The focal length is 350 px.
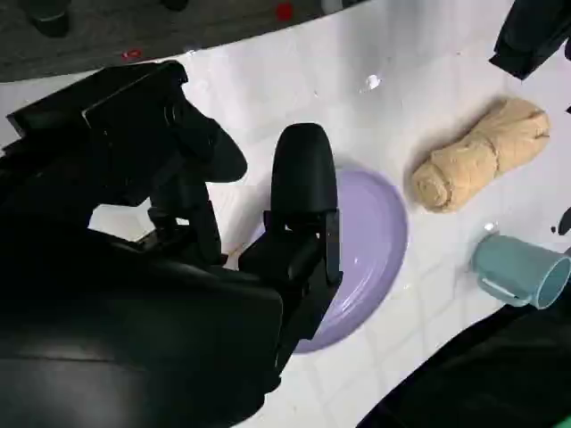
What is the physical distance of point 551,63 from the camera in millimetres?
429

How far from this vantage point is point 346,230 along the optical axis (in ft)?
1.151

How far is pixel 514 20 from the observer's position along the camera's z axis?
8.36 inches

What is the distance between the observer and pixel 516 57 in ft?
0.726

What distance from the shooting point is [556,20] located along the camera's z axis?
20.0cm

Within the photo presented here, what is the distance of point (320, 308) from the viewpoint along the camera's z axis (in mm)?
108

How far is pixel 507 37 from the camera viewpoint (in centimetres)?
21.9

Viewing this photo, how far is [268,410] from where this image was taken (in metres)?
0.387
